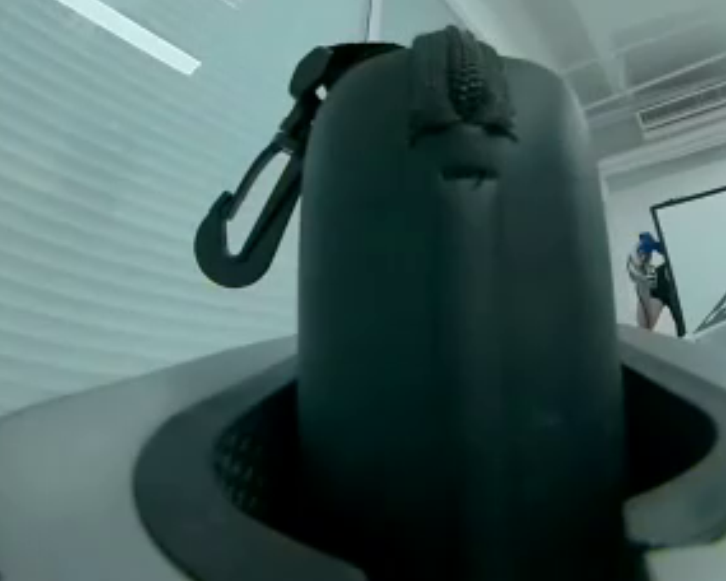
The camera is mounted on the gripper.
[request] Do you think the spot at (668, 108) or the spot at (385, 6) is closer to the camera?
[1] the spot at (385, 6)
[2] the spot at (668, 108)
[reply] 1
[request] Find which of the spot at (648, 184) and the spot at (706, 296) lies farther from the camera.
[1] the spot at (706, 296)
[2] the spot at (648, 184)
[reply] 2
[request] Tell me the distance from the viewpoint to the spot at (683, 136).
[1] 143cm
[2] 254cm
[reply] 2
[request] Quick check: how far is the spot at (648, 184) from the spot at (706, 296)?
[1] 509cm
[2] 893cm
[3] 290cm
[reply] 3
[request] Estimate how far from the lens the spot at (174, 230) is.
[1] 48cm
[2] 101cm
[reply] 1
